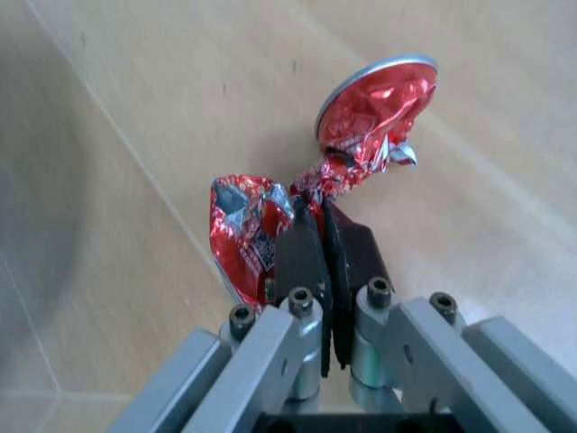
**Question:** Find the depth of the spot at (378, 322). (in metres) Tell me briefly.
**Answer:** 0.088 metres from the camera.

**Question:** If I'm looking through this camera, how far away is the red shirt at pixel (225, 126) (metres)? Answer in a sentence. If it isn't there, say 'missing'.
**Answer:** missing

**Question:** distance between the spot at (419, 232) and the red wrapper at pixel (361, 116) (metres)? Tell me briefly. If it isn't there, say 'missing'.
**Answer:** Looks like 0.068 metres.

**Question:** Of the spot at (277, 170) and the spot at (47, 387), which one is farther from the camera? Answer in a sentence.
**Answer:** That's the spot at (47, 387).

